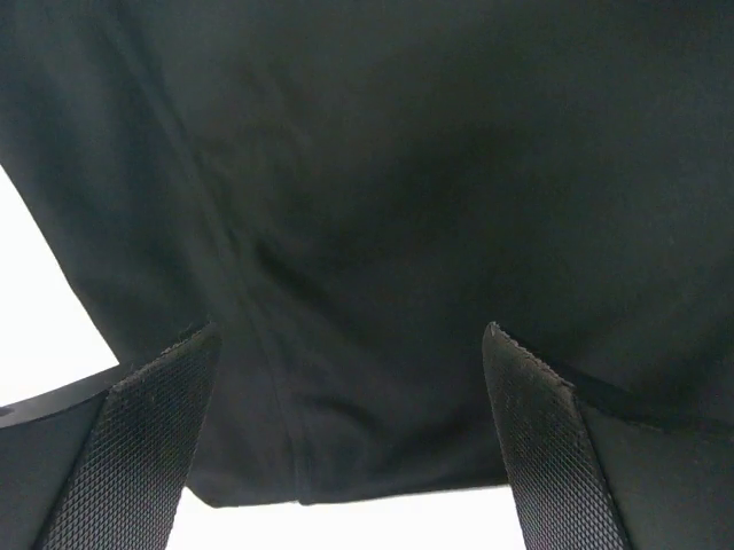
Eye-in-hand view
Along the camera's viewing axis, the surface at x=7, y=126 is 8.3in out.
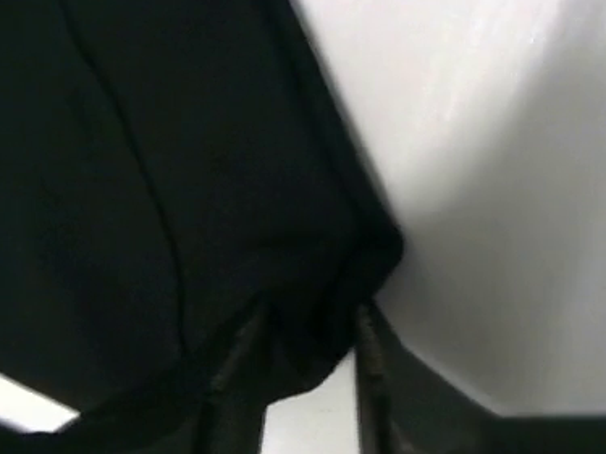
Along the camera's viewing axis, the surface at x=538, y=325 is 4.9in out.
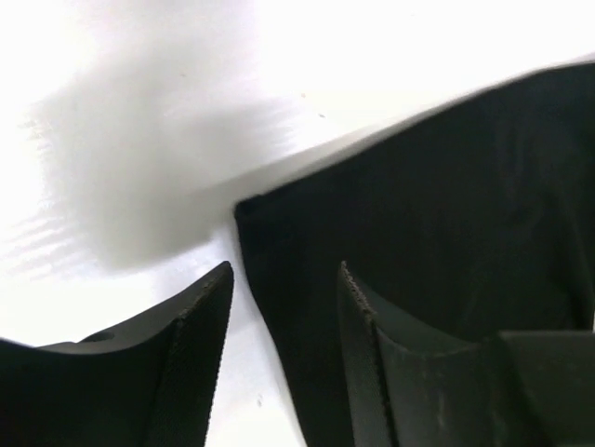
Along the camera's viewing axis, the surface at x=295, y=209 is 6.9in out.
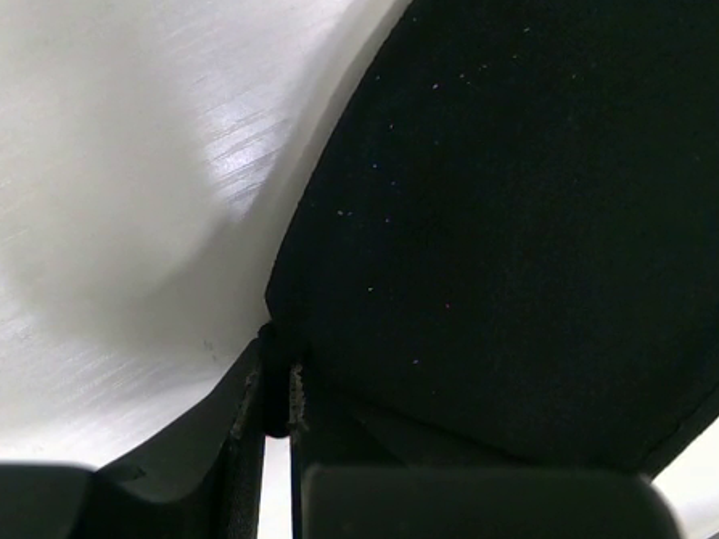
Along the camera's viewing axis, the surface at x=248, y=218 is 5.0in out.
